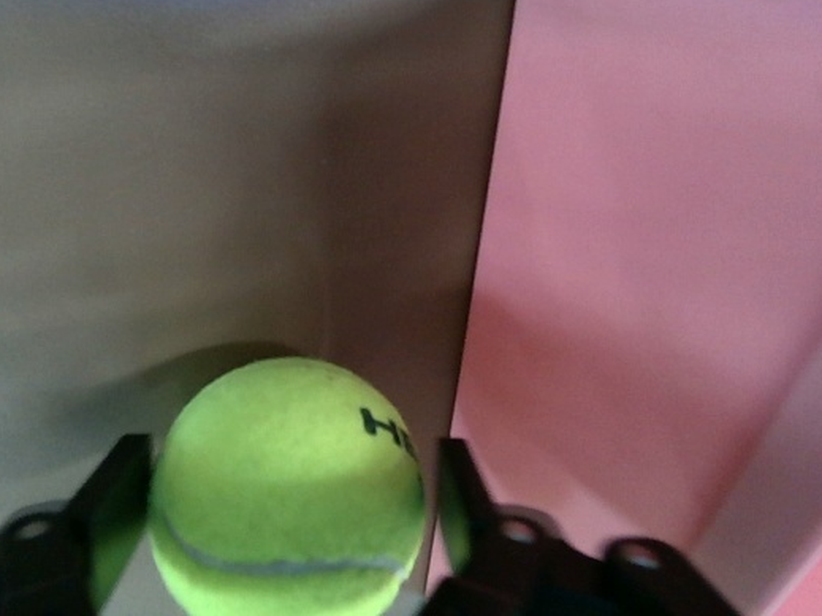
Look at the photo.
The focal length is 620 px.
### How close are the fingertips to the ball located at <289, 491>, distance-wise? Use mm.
Looks like 42 millimetres.

